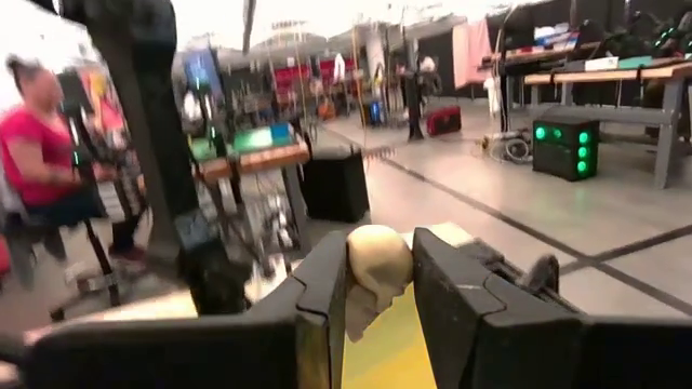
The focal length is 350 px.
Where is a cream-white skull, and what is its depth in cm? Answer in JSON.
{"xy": [381, 257], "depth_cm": 9.7}
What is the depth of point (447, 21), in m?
4.656
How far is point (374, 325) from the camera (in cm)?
37.2
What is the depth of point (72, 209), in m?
1.850
